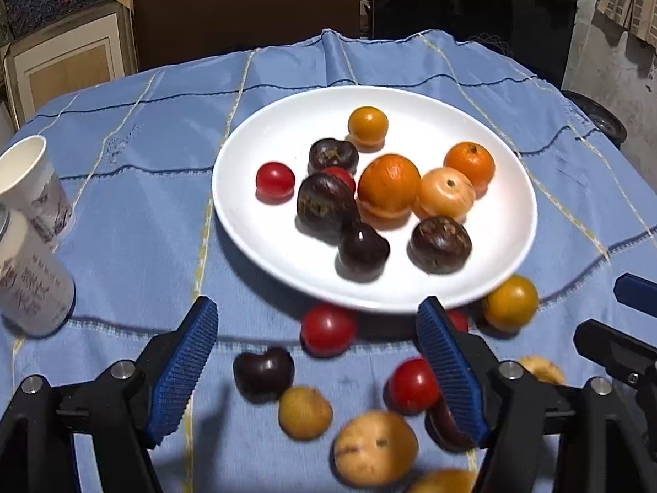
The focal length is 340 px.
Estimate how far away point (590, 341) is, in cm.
10.5
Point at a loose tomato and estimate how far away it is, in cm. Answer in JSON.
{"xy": [328, 329], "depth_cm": 17.6}
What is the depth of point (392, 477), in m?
0.119
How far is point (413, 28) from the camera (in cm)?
106.8
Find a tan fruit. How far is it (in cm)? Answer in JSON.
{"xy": [375, 448], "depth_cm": 12.6}
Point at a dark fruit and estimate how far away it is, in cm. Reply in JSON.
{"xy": [444, 427], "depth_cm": 14.2}
